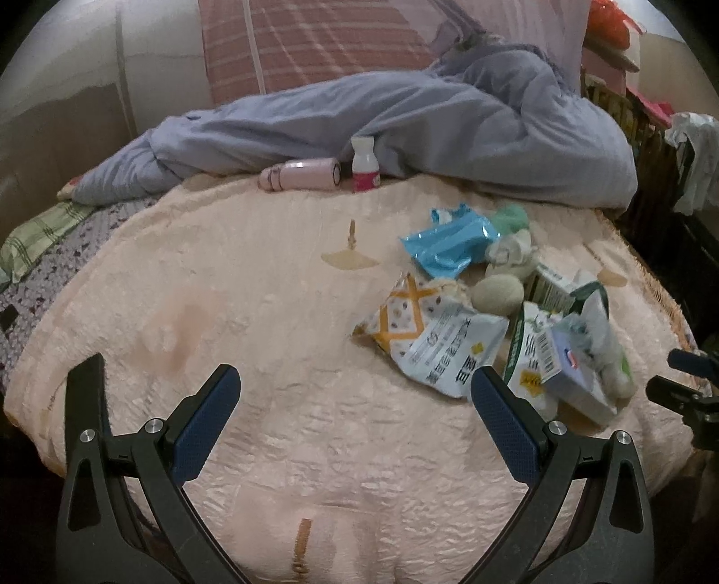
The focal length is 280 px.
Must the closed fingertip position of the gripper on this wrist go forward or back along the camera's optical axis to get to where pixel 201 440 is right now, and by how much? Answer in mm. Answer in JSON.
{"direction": "back", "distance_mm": 59}

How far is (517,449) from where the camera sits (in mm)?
66

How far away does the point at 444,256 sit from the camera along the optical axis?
314 mm

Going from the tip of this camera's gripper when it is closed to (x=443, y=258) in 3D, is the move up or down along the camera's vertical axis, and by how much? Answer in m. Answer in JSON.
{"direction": "up", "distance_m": 0.076}

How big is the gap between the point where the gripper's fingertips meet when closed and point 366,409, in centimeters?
9.9

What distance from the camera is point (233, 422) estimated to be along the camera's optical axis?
19.7 centimetres

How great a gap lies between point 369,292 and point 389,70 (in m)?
1.383

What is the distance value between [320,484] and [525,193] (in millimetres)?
491

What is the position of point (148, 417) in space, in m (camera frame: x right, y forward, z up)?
(-0.199, 0.189, -0.118)

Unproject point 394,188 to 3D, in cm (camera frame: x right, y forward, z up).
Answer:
(6.5, 44.7, 17.9)

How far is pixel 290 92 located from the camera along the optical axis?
1.670ft

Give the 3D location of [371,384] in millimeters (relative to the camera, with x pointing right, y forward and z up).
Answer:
(13, 227, -78)

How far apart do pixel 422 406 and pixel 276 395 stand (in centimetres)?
12.3

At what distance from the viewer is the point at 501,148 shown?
0.351 metres

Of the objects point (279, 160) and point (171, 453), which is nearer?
point (171, 453)

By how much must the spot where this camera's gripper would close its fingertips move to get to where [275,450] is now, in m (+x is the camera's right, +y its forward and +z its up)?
(-0.062, 0.052, -0.087)

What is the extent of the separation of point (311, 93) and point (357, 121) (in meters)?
0.154

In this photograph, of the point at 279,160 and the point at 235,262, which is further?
the point at 279,160

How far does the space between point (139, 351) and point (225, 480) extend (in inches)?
7.45

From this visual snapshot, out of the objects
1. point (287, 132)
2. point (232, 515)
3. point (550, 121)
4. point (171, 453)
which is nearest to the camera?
point (171, 453)

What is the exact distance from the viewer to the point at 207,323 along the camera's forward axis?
281mm

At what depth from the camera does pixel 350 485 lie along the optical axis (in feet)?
0.531

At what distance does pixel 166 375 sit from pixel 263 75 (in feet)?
4.789

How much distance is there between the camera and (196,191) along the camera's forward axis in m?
0.550

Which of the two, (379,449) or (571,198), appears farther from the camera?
(571,198)

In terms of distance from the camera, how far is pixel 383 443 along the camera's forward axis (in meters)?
0.186

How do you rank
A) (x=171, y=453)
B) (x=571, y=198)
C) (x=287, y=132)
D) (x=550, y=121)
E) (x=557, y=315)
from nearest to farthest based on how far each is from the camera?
(x=171, y=453) < (x=557, y=315) < (x=550, y=121) < (x=571, y=198) < (x=287, y=132)
